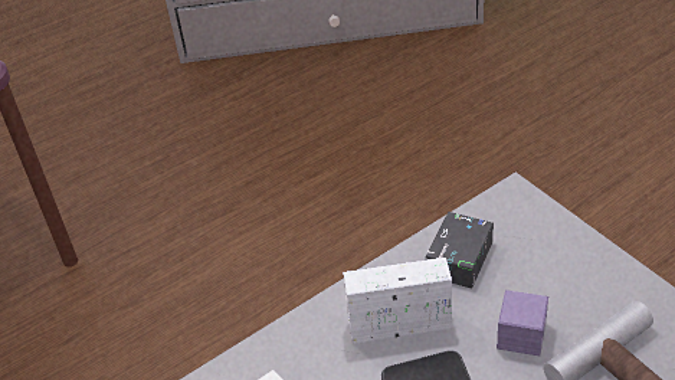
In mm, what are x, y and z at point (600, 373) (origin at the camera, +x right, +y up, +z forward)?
(230, -161, 823)

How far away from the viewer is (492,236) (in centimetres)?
94.1

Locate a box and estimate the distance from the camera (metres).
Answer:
[399, 300], 0.837 metres

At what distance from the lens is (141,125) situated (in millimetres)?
2241

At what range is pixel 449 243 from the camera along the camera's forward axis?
35.85 inches

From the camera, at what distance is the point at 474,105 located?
2205 mm

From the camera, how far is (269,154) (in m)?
2.134

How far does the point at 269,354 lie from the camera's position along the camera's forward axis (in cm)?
87.1

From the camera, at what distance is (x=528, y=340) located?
830 mm

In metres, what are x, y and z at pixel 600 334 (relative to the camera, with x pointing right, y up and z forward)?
(0.229, -0.126, 0.821)

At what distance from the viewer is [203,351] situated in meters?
1.755
